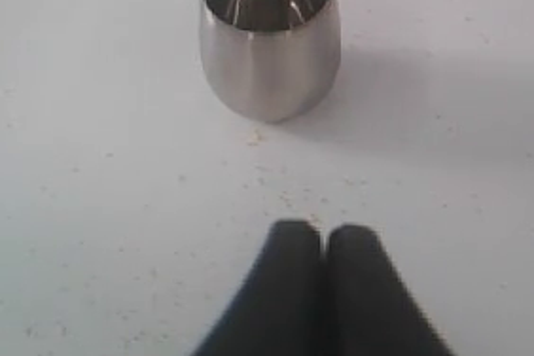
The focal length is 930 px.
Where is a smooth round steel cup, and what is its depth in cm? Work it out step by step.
Location: (269, 4)
Opposite edges: (199, 33), (339, 33)
Apparent size = 339 − 199 = 140 px
Actual size ≈ 7.1 cm
Distance = focal length × actual size / apparent size = 930 × 7.1 / 140 = 47.2 cm
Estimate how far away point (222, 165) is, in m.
0.482
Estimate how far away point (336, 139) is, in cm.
49.4
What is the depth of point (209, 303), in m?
0.428
